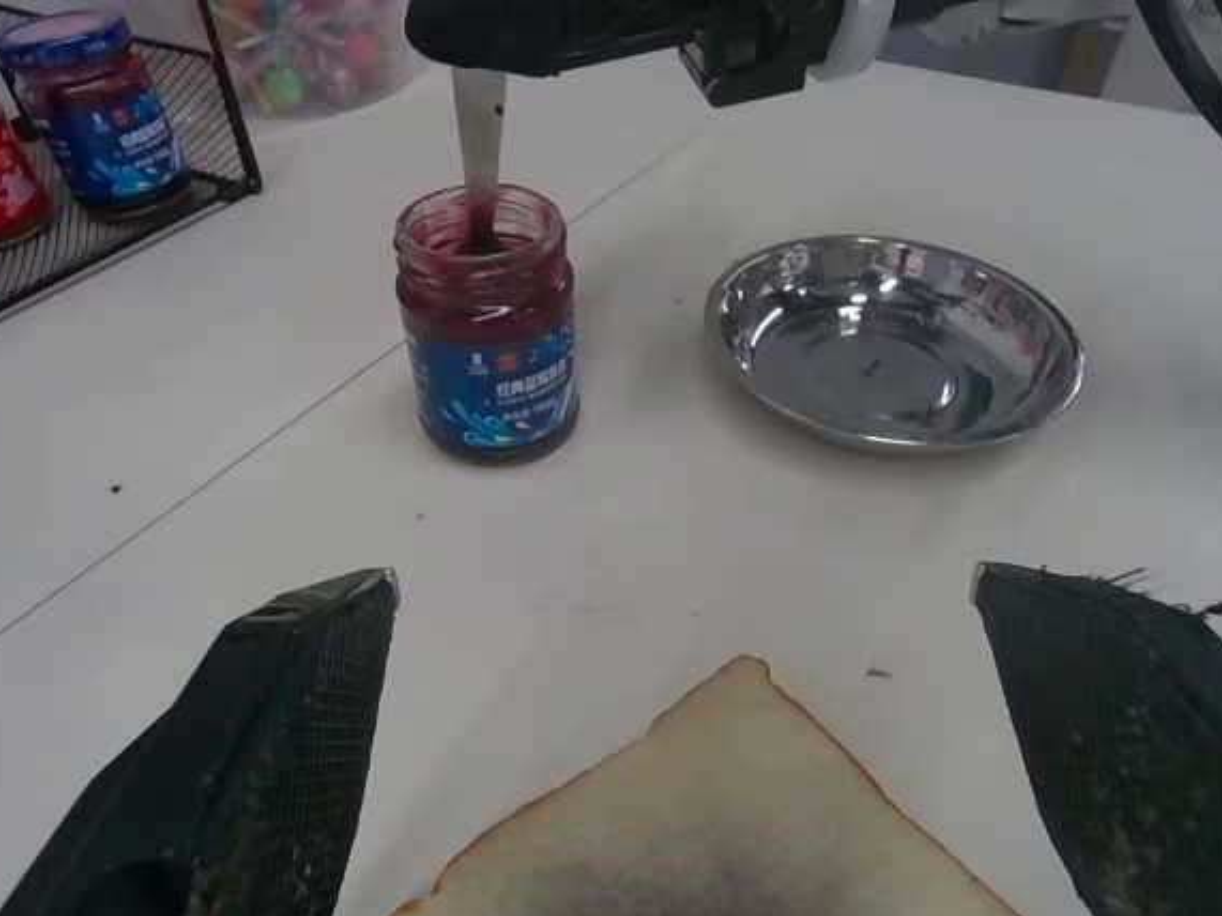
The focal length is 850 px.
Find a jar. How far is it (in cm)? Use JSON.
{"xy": [486, 315], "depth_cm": 25.2}
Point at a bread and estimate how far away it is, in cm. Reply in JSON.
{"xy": [726, 876], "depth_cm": 18.5}
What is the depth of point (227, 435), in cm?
30.7
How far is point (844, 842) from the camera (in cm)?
19.1
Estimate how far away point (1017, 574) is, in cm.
9.7
